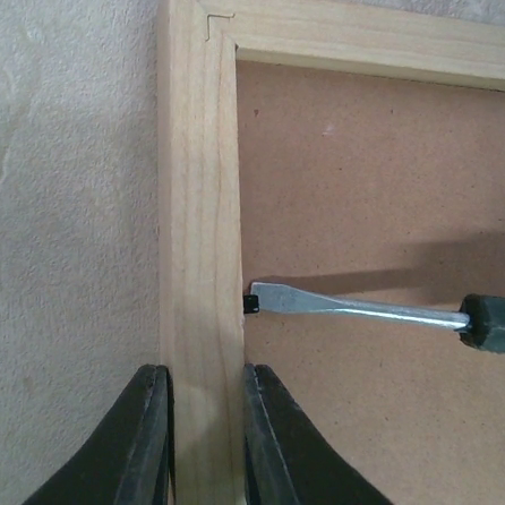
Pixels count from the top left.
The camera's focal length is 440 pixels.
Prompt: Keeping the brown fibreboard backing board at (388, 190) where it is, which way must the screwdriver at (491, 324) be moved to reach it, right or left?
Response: left

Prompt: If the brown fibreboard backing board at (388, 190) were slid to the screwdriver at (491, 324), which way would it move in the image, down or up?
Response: down

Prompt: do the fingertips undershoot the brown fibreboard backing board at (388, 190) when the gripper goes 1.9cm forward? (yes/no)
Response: Yes

